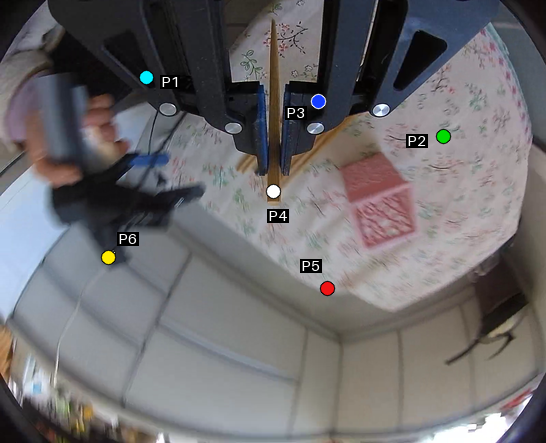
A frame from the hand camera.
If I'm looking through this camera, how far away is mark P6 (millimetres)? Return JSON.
{"value_mm": 173}
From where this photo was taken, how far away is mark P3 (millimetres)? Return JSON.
{"value_mm": 68}
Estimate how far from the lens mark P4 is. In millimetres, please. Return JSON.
{"value_mm": 110}
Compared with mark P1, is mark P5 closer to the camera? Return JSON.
{"value": false}
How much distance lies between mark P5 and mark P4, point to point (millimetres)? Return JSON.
{"value_mm": 428}
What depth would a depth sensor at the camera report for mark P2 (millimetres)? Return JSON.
{"value_mm": 208}
